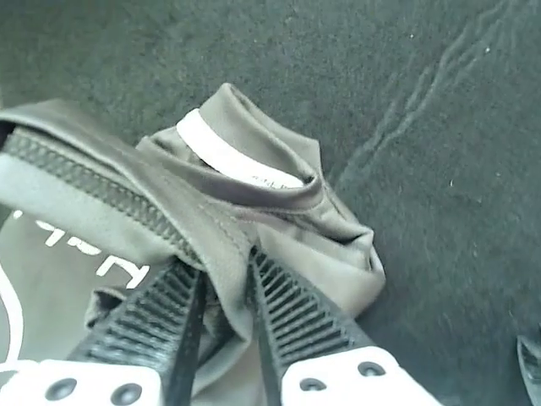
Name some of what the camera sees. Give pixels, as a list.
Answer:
- crumpled grey shirt [279, 212]

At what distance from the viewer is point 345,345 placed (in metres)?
0.094

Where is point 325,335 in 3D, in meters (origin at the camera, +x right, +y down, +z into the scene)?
(0.014, 0.034, 0.098)

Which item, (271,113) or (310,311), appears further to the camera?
(271,113)

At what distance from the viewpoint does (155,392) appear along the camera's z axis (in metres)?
0.076

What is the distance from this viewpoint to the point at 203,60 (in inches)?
7.24

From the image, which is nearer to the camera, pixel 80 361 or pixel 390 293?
pixel 80 361

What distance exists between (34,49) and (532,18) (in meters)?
0.244

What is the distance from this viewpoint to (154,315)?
0.102m

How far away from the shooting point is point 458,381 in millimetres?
184

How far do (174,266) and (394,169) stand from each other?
115 millimetres

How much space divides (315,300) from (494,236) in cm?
12.3

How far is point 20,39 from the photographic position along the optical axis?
0.601 feet

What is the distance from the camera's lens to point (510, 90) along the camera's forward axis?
0.613ft

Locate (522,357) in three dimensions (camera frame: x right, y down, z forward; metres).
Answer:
(0.121, 0.074, 0.183)

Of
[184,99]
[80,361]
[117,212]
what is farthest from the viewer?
[184,99]

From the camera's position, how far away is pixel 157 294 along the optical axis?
0.109 m

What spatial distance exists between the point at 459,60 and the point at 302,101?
0.079 m
